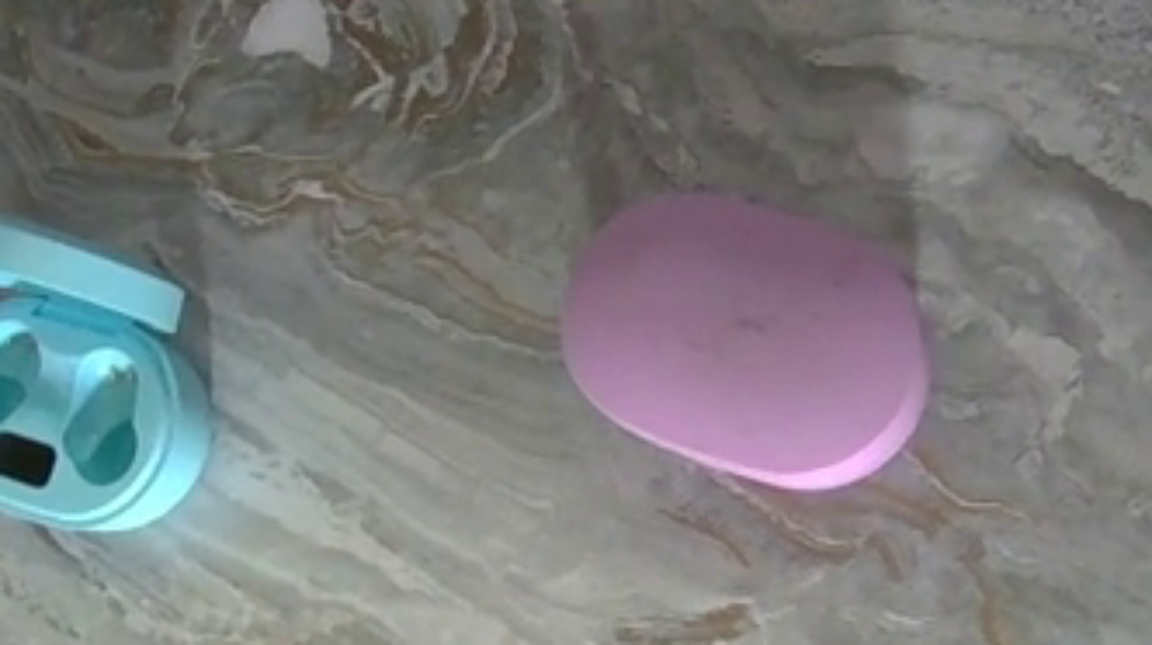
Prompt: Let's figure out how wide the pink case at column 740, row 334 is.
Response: 1.6 inches

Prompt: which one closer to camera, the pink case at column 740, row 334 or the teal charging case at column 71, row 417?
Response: The pink case

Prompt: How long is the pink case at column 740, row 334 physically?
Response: 2.3 inches

